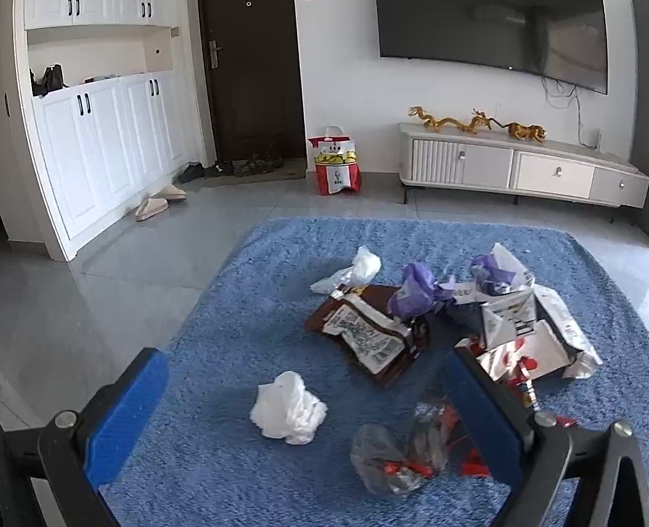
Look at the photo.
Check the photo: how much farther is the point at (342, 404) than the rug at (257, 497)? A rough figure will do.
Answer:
Roughly 3 inches
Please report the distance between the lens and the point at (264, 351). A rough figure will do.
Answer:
Roughly 12 inches
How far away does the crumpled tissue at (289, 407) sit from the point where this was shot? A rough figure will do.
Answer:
Roughly 9 inches
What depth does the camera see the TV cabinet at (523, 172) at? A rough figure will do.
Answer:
Roughly 59 inches
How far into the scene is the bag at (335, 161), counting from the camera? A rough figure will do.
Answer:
Roughly 70 inches
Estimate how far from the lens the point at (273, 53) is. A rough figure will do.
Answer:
Roughly 86 inches
